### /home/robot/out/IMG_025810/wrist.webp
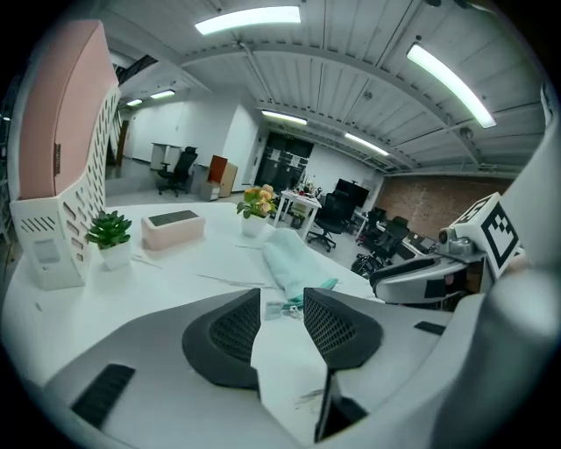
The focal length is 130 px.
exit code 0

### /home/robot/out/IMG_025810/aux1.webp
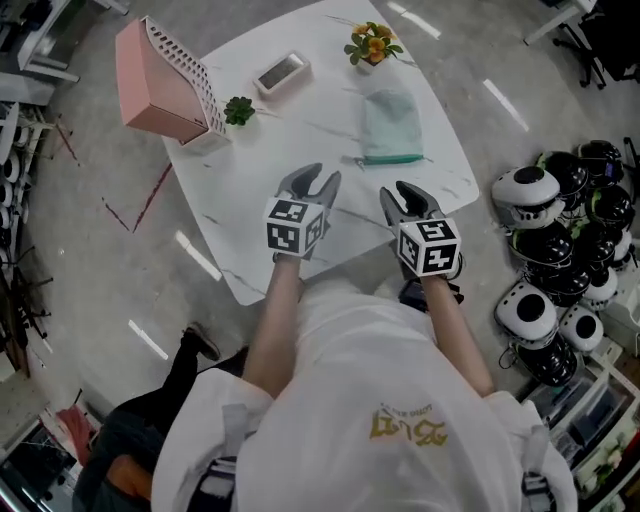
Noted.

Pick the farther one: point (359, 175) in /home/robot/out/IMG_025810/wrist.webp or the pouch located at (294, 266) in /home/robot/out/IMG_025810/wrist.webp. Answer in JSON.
{"result": "point (359, 175) in /home/robot/out/IMG_025810/wrist.webp"}

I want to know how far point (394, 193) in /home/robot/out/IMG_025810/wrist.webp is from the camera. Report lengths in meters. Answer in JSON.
{"result_m": 3.31}

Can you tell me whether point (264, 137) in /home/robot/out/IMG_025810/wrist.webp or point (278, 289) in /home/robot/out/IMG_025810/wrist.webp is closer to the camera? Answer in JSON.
{"result": "point (278, 289) in /home/robot/out/IMG_025810/wrist.webp"}

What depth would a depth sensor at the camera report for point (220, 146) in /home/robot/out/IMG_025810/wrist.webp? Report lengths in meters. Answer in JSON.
{"result_m": 2.69}

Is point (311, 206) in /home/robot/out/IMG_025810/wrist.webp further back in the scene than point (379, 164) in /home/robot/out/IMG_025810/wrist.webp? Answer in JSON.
{"result": false}

